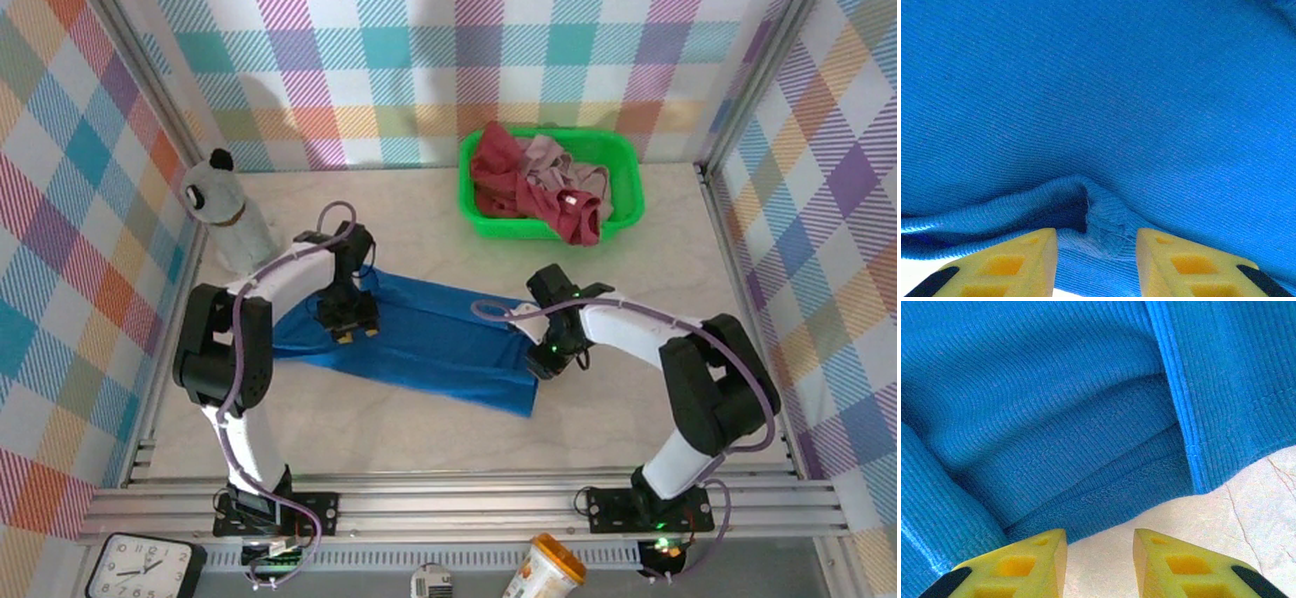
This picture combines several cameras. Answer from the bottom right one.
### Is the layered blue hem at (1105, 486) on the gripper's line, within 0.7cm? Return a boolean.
false

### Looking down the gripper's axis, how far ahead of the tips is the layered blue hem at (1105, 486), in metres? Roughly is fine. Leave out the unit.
0.01

